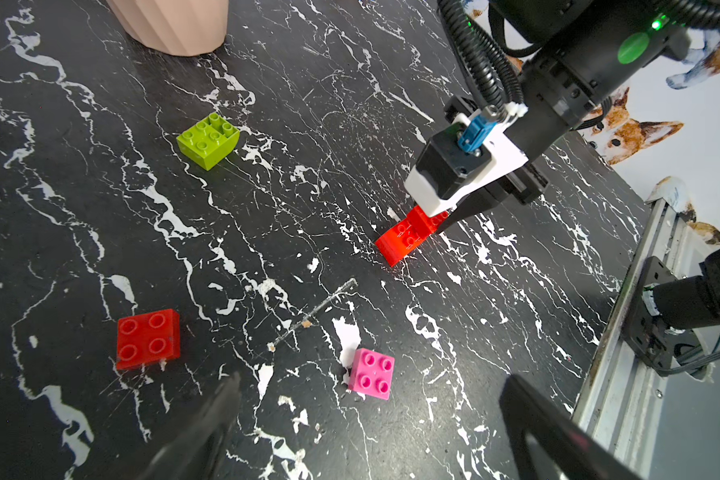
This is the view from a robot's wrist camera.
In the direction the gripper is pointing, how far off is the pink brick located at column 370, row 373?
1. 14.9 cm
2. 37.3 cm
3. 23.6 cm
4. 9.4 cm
4.
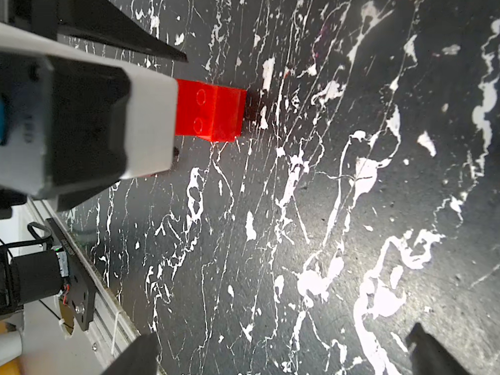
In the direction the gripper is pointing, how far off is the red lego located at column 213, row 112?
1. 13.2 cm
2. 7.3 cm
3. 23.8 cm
1.
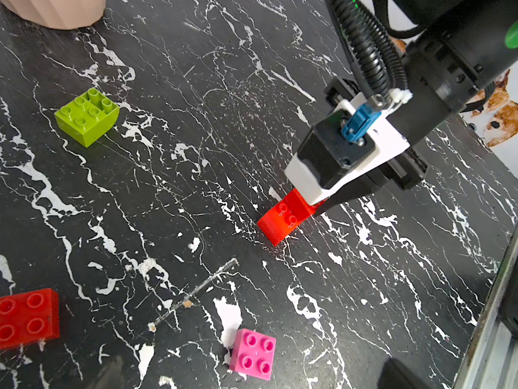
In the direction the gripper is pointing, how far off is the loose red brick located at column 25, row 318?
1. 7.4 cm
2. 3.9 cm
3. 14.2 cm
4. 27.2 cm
1.
